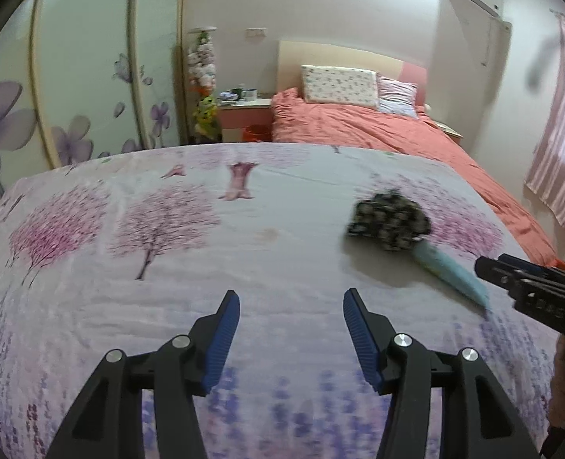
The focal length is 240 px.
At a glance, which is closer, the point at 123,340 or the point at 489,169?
the point at 123,340

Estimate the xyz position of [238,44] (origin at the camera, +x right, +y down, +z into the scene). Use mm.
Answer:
(-407, -1659, 1637)

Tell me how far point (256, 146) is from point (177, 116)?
1957mm

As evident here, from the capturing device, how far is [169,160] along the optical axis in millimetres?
358

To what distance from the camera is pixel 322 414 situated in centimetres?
11.7

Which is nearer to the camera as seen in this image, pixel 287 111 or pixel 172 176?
pixel 172 176

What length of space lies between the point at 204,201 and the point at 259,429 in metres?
0.240

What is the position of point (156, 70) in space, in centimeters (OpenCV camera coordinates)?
(-93.6, -117.1, 128.9)

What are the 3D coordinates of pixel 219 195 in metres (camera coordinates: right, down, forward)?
(-0.077, -0.042, 0.284)

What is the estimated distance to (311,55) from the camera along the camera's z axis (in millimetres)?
1680

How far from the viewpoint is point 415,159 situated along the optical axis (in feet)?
1.366

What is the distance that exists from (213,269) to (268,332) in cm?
7.5

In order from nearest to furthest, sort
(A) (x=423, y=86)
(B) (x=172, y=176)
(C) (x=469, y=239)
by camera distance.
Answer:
(C) (x=469, y=239) → (B) (x=172, y=176) → (A) (x=423, y=86)

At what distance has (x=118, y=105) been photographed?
3.232ft

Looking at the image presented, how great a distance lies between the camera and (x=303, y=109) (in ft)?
4.940

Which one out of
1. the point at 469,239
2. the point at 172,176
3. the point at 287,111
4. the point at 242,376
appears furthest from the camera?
the point at 287,111

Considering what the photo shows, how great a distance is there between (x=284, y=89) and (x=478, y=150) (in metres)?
2.607

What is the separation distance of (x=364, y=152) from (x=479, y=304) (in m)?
0.324

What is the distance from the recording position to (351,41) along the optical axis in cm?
163.5

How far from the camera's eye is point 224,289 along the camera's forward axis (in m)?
0.187

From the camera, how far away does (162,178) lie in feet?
1.029

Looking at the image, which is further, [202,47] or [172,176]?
[202,47]

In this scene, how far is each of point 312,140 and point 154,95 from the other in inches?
48.31
